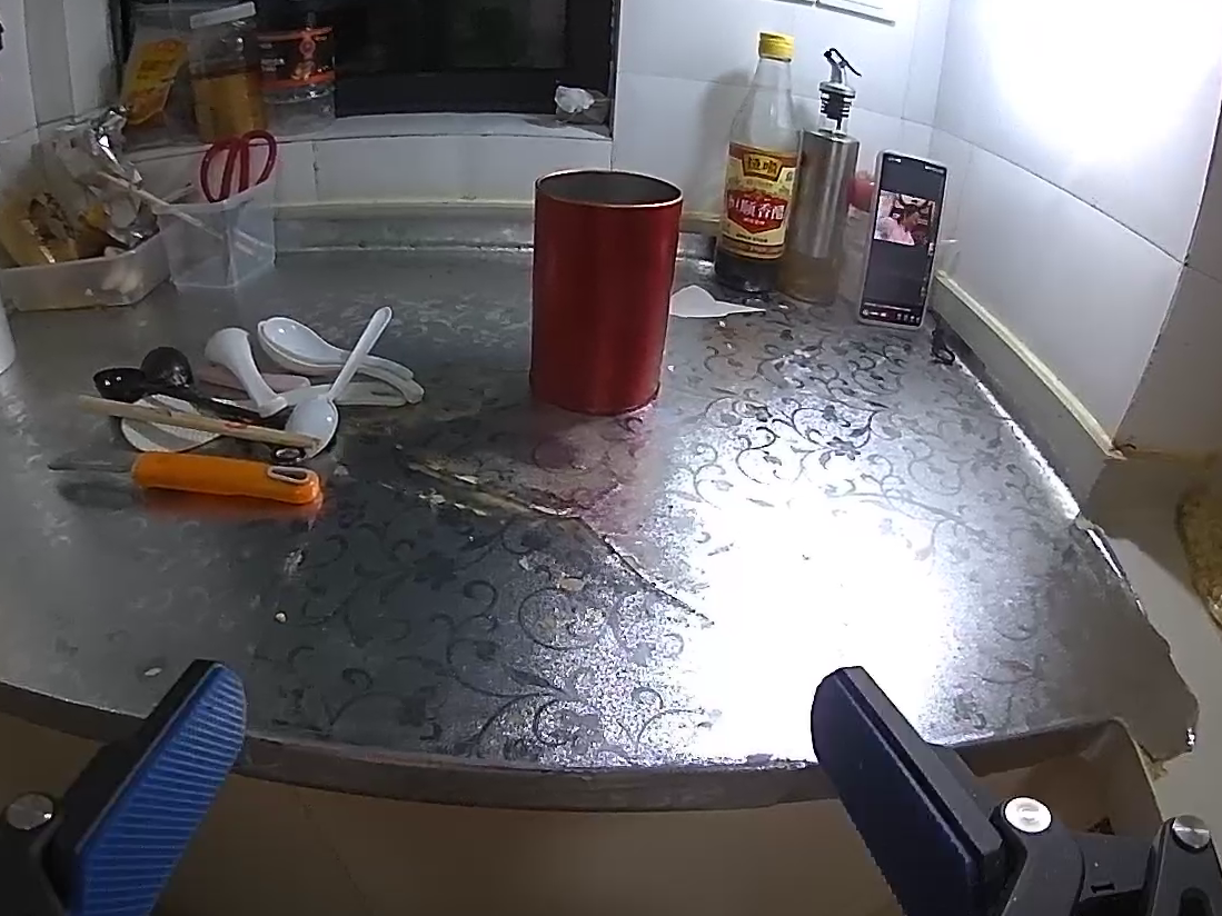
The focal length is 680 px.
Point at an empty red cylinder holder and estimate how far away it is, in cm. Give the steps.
Pixel: (605, 288)
Opposite edges: (532, 291), (674, 294)
Apparent size = sqrt((674 - 532)^2 + (294 - 291)^2) = 142 px
Actual size: about 9.0 cm
Distance from the camera = focal length * actual size / apparent size = 680 * 9.0 / 142 = 43.1 cm
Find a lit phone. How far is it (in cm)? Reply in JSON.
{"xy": [901, 238], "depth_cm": 53.9}
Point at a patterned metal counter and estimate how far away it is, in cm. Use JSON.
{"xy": [788, 484], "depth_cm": 39.1}
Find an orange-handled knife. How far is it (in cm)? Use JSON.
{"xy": [226, 476], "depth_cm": 36.7}
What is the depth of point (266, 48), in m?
0.583
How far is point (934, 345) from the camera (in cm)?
55.9
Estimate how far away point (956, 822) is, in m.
0.063
